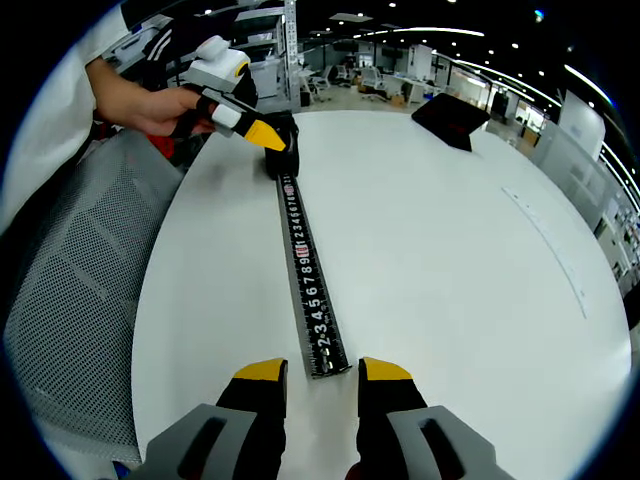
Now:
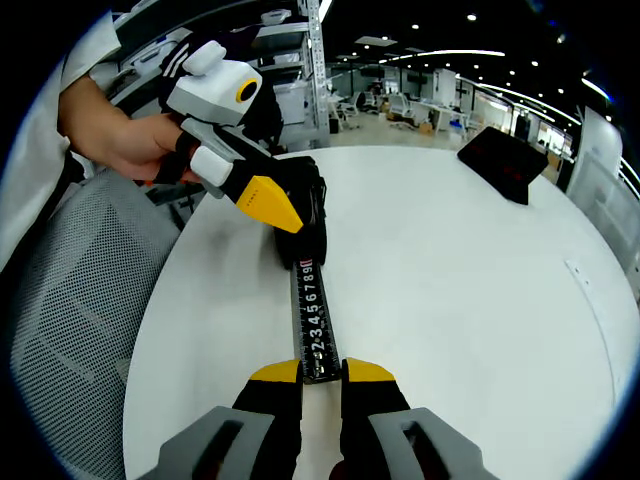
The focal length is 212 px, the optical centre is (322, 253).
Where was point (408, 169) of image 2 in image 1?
[365, 126]
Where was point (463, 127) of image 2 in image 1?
hidden
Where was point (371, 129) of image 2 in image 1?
[342, 101]
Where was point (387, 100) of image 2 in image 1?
[360, 73]
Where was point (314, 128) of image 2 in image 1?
[286, 100]
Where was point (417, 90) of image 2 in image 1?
[391, 64]
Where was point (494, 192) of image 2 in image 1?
[440, 142]
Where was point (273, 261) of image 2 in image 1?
[261, 182]
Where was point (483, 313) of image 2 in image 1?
[415, 205]
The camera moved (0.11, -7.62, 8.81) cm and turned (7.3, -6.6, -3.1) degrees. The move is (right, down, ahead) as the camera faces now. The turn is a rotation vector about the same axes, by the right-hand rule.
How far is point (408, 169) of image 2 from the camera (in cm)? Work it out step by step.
In image 1: (365, 126)
Lens distortion: too large to triangulate
Estimated depth ~ 36.1 cm
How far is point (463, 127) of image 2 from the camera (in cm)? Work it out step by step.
In image 1: hidden, so can't triangulate
Estimated depth ~ 305.4 cm
